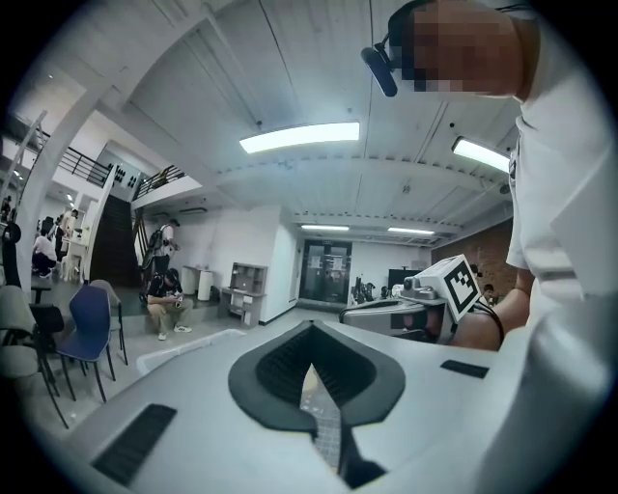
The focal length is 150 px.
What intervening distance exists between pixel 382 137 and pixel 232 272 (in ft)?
12.49

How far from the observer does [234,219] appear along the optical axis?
11.847 ft

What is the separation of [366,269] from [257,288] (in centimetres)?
362.6

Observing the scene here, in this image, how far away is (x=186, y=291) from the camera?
3047 mm

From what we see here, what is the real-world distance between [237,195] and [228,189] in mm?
326

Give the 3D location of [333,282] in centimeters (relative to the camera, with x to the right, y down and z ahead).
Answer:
(90.5, 132.5, 515.8)

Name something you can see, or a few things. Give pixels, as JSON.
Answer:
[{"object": "seated person", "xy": [166, 302]}]

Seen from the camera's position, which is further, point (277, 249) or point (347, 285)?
point (347, 285)

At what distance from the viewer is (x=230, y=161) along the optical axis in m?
2.09

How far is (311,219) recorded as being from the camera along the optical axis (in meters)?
3.97

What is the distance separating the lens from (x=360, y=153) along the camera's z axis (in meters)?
1.77

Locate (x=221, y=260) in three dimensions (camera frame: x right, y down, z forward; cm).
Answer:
(-225.1, 39.2, 343.4)

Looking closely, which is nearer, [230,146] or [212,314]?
[230,146]

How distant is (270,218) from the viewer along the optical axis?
11.190 ft

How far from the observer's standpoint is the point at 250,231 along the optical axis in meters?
3.44

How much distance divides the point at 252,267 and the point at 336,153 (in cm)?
280.9

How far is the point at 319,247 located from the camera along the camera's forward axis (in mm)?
5491

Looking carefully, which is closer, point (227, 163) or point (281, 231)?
point (227, 163)
